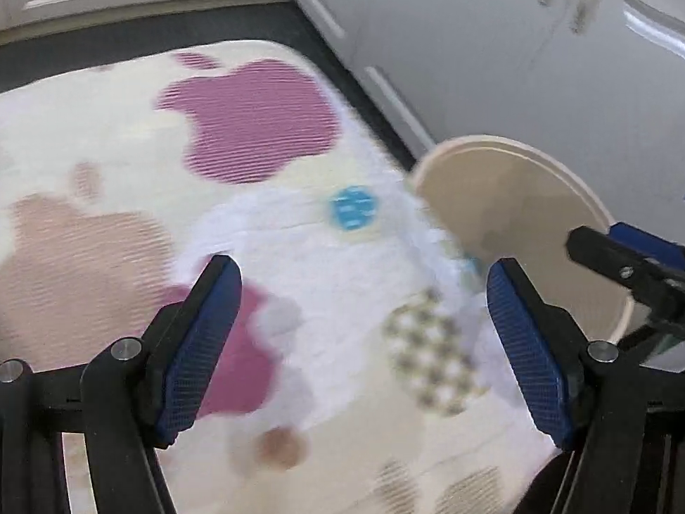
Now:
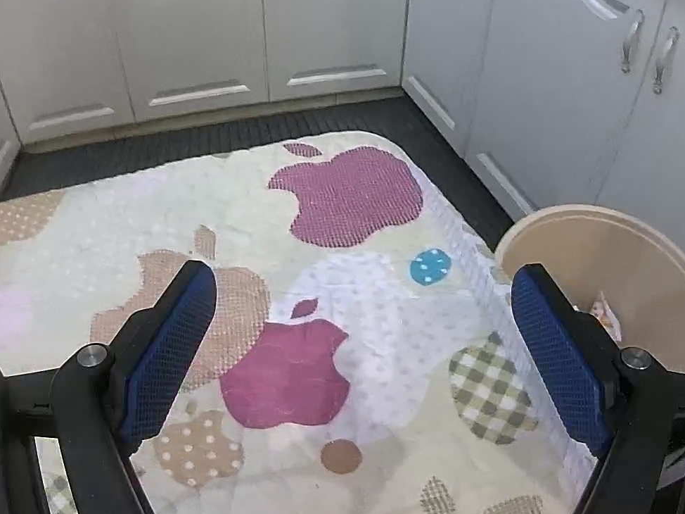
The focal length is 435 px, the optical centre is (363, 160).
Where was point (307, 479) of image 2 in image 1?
[250, 475]
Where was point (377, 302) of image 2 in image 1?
[297, 253]
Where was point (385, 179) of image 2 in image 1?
[294, 99]
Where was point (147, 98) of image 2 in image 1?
[23, 1]
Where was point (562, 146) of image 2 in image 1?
[462, 68]
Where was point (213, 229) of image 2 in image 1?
[97, 163]
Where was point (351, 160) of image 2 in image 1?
[252, 75]
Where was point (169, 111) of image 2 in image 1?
[45, 14]
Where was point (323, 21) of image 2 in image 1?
out of view
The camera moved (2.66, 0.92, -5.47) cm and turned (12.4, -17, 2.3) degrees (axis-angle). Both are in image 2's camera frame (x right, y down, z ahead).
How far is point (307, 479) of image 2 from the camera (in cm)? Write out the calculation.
Match in image 1: (250, 475)
Lens distortion: too large to triangulate
Depth ≈ 18.2 cm
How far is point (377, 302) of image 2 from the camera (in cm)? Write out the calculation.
Match in image 1: (297, 253)
Lens distortion: small
Corrected for the turn = (297, 253) rotated by (-12.4, 17, -2.3) degrees = (434, 359)
Disparity in x = 434 − 377 = 57 px
Pixels from centre = 434 − 363 = 71 px
Depth = (focal length × move right − pixels from centre × move ahead) / disparity = (435 × 2.66 − 71 × (-5.47)) / 57 = (1157.1 − (-388.37)) / 57 = 1545.47 / 57 = 27.1 cm
